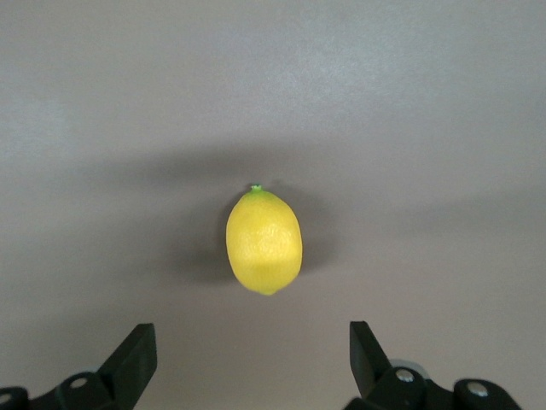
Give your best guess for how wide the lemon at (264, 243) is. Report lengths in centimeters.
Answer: ~7.3 centimeters
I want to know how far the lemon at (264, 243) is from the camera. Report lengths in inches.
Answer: ~10.0 inches
